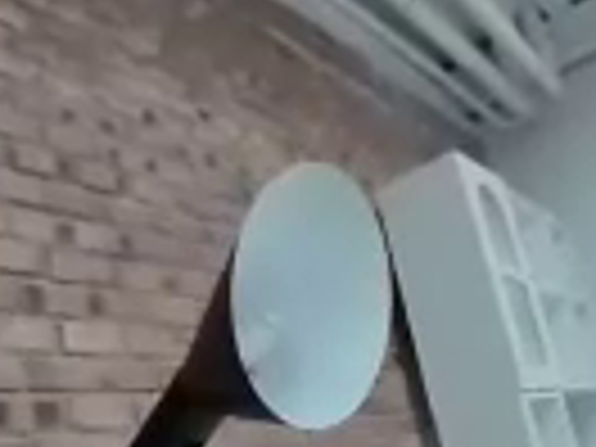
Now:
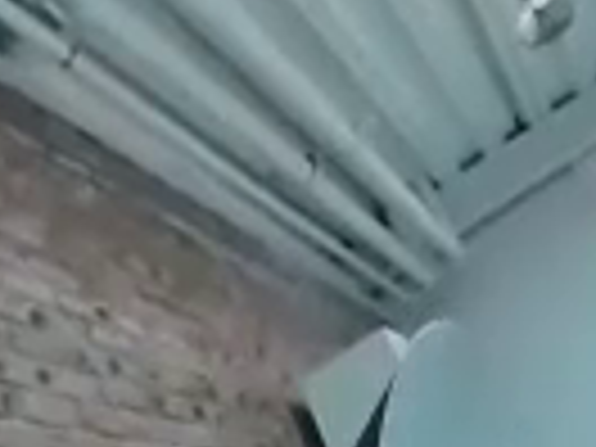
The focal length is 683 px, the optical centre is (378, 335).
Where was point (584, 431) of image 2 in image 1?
out of view
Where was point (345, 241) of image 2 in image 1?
[443, 65]
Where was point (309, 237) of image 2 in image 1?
[408, 57]
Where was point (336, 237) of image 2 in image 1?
[435, 60]
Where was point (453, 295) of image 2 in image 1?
[548, 126]
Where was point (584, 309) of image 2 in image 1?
out of view
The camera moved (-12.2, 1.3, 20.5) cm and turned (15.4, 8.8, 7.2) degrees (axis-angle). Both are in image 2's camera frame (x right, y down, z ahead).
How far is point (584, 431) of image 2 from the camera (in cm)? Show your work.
Match in image 1: out of view, so can't triangulate
Depth ≈ 257.7 cm
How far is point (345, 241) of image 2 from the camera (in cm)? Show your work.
Match in image 1: (443, 65)
Lens distortion: too large to triangulate
Depth ≈ 247.1 cm
